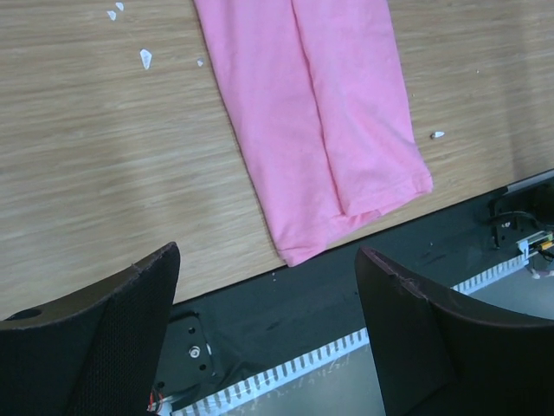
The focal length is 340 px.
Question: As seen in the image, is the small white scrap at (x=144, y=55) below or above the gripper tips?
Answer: above

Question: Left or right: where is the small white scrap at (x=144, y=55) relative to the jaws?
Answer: left

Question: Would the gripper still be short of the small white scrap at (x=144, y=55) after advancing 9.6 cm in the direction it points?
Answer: yes

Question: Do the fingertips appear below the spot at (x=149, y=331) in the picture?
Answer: no

